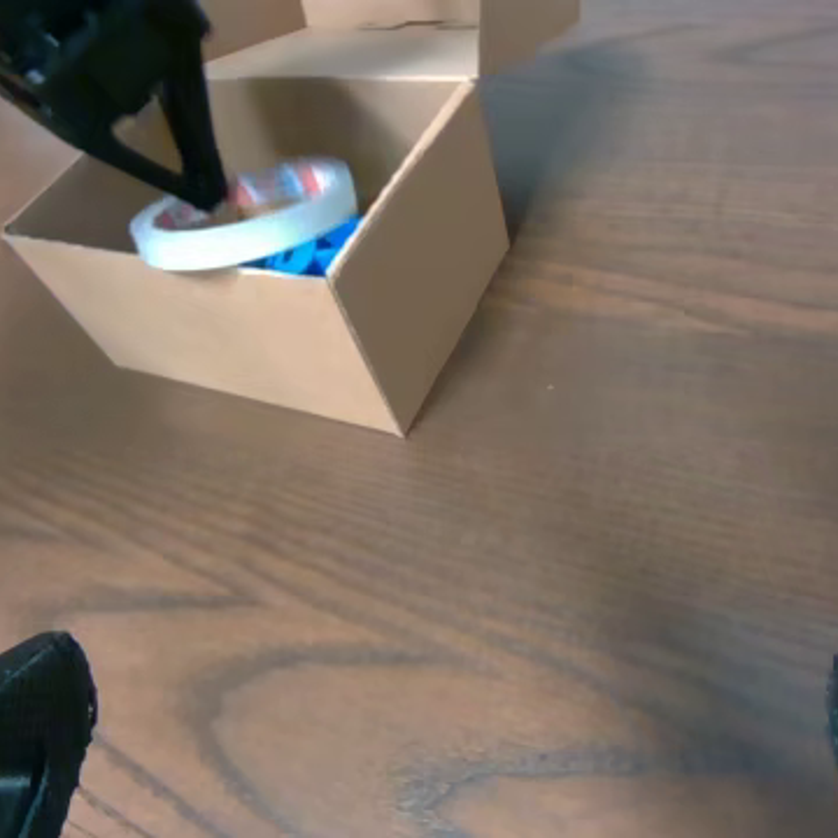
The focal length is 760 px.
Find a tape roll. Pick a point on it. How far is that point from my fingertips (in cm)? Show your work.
Where the fingertips would meet: pixel (452, 693), depth ≈ 9.5 cm
Tape roll: pixel (303, 196), depth ≈ 31.3 cm
Forward = object depth - fingertip depth = 31.3 - 9.5 = 21.8 cm
Right of the fingertips ≈ -6.2 cm
Down from the fingertips ≈ -12.6 cm
Distance = √(forward² + right² + down²) = √(21.8² + (-6.2)² + (-12.6)²) = 25.9 cm
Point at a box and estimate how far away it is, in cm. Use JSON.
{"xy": [338, 73], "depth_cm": 37.9}
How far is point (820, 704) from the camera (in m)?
0.24
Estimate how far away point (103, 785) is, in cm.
27.8
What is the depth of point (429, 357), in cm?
35.4
